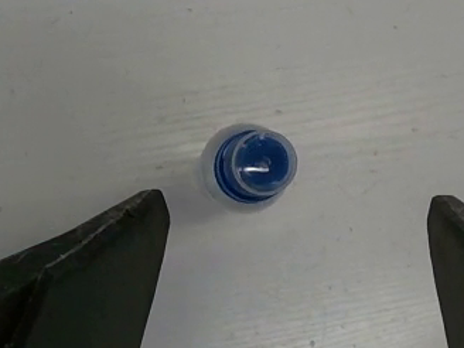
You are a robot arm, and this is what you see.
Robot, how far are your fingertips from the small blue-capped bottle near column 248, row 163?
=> approx. 18 mm
